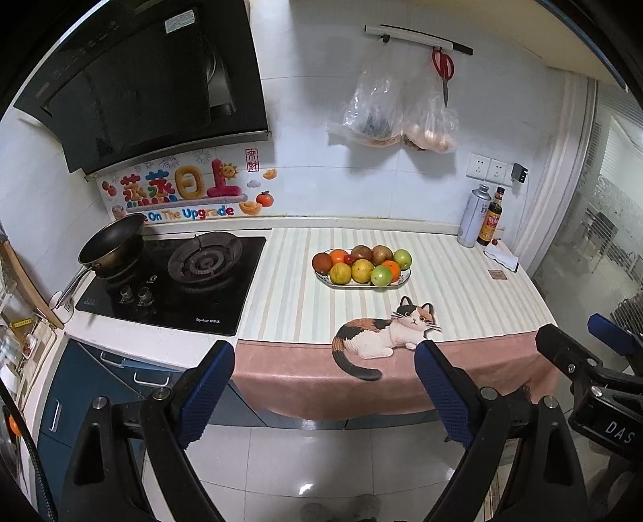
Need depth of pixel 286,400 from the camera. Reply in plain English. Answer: In camera coordinates, pixel 286,400 has a depth of 52.6 cm.
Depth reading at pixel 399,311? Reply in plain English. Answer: The distance between the lens and pixel 399,311 is 60.7 cm.
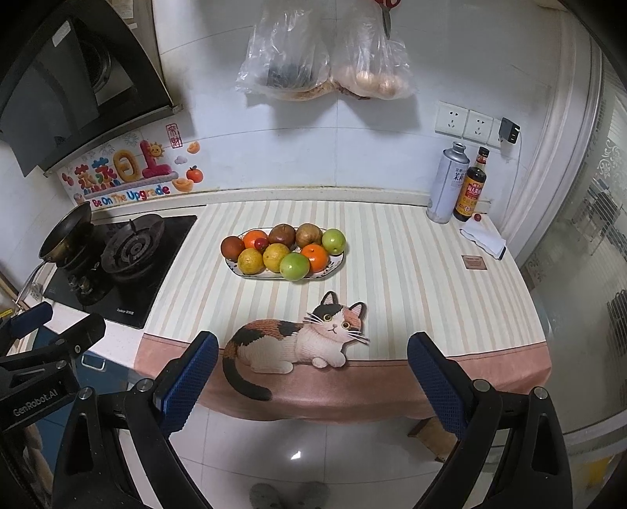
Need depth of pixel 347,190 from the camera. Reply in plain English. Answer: In camera coordinates, pixel 347,190 has a depth of 68.9 cm.
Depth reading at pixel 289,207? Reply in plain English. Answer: The distance between the lens and pixel 289,207 is 70.6 cm.
